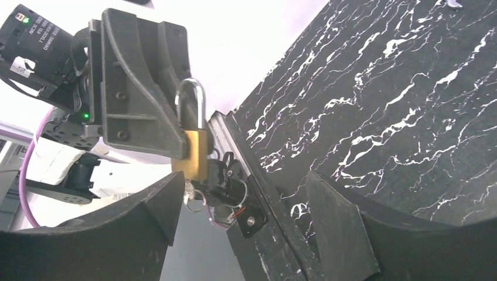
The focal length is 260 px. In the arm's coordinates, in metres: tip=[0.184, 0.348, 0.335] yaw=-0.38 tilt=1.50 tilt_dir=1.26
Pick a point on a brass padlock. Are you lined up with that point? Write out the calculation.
Brass padlock: pixel (192, 165)
Spot straight below the gripper: (398, 251)
Error right in the picture ≈ -0.023 m
Error up in the picture ≈ 0.008 m
Picture right, in the arm's axes = (cos(yaw), sin(yaw)) = (cos(-0.38), sin(-0.38)) = (0.929, -0.371)
Picture up, in the arm's axes = (-sin(yaw), cos(yaw)) = (0.371, 0.929)
Move = error right × picture right + error up × picture up = -0.023 × (0.929, -0.371) + 0.008 × (0.371, 0.929) = (-0.018, 0.016) m
Goal = tip + move = (0.184, 0.348) + (-0.018, 0.016) = (0.166, 0.364) m
Length of the move = √((-0.018)² + 0.016²) = 0.024 m
Lined up (within 0.02 m)? 0.024 ≥ 0.02, so no
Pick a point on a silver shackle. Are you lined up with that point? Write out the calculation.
Silver shackle: pixel (199, 90)
Spot straight below the gripper: (398, 251)
Error right in the picture ≈ -0.008 m
Error up in the picture ≈ 0.053 m
Picture right, in the arm's axes = (cos(yaw), sin(yaw)) = (cos(-0.38), sin(-0.38)) = (0.929, -0.371)
Picture up, in the arm's axes = (-sin(yaw), cos(yaw)) = (0.371, 0.929)
Move = error right × picture right + error up × picture up = -0.008 × (0.929, -0.371) + 0.053 × (0.371, 0.929) = (0.012, 0.052) m
Goal = tip + move = (0.184, 0.348) + (0.012, 0.052) = (0.196, 0.400) m
Length of the move = √(0.012² + 0.052²) = 0.053 m
Lined up (within 0.02 m)? 0.053 ≥ 0.02, so no
